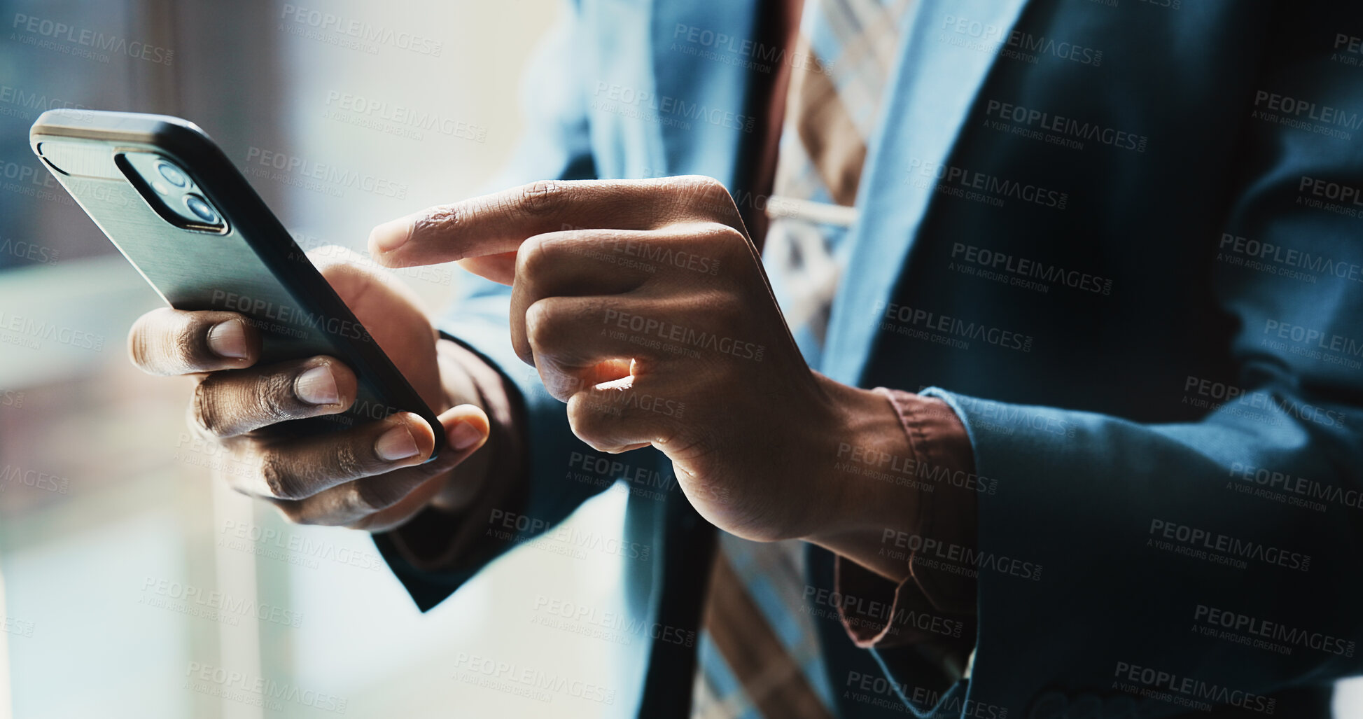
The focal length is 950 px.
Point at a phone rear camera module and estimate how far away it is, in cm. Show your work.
Location: (171, 192)
Edges: (117, 153), (227, 234)
Size in the image = √((227 - 117)² + (234 - 153)²) = 137 px
Physical size ≈ 3.6 cm
Depth = focal length × physical size / size in the image = 950 × 3.6 / 137 = 25.0 cm
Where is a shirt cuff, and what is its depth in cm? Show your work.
Location: (931, 546)
Edges: (904, 644), (945, 404)
Size in the image = √((945 - 904)² + (644 - 404)²) = 243 px
Physical size ≈ 9.1 cm
Depth = focal length × physical size / size in the image = 950 × 9.1 / 243 = 35.6 cm
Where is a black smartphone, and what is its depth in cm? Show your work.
Location: (213, 244)
Edges: (57, 109), (442, 441)
Size in the image = √((442 - 57)² + (441 - 109)²) = 508 px
Physical size ≈ 14.4 cm
Depth = focal length × physical size / size in the image = 950 × 14.4 / 508 = 26.9 cm
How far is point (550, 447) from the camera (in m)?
0.462
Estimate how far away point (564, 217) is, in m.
0.283
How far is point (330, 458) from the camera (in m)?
0.325
